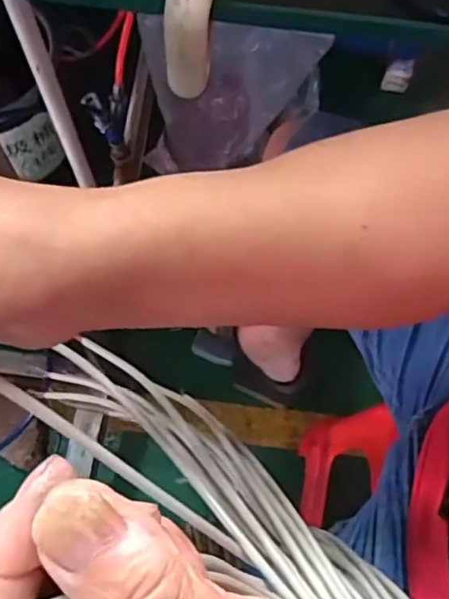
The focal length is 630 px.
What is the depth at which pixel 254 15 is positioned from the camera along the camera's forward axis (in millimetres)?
409

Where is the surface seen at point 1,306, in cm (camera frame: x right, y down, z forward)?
(-7.3, 0.3, 20.8)

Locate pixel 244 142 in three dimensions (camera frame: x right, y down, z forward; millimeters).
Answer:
(33, -246, 1035)

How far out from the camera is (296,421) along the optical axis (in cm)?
104.0

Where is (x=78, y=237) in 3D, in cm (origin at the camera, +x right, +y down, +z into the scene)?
(-5.0, -2.0, 21.9)

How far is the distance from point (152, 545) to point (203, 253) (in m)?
0.129

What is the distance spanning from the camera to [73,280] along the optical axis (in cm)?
22.0

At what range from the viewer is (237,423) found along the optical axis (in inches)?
40.15

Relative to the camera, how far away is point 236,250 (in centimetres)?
25.2

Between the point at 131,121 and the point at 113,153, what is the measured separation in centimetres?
8.3

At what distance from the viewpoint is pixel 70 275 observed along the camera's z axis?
219 millimetres

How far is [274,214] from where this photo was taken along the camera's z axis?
25.6 cm

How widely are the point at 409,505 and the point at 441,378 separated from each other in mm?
124

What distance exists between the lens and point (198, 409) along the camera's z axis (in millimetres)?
442

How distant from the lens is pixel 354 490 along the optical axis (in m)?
0.807

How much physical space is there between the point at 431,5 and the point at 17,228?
0.315m
